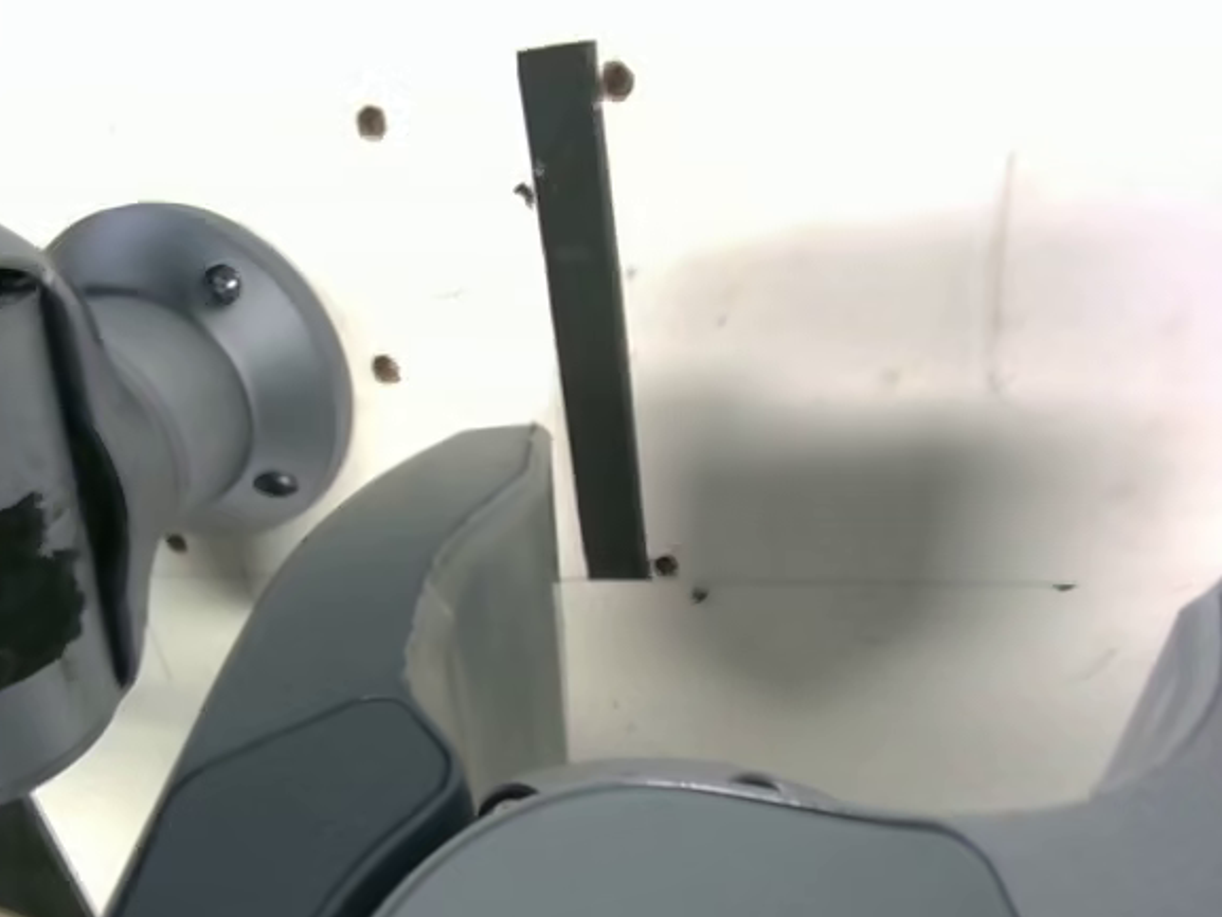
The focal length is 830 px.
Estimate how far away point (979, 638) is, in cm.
24.3
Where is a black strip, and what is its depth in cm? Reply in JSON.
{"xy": [583, 318], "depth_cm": 22.5}
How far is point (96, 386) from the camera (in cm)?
17.4
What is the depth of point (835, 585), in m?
0.25
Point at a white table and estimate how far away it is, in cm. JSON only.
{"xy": [882, 126], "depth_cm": 18.9}
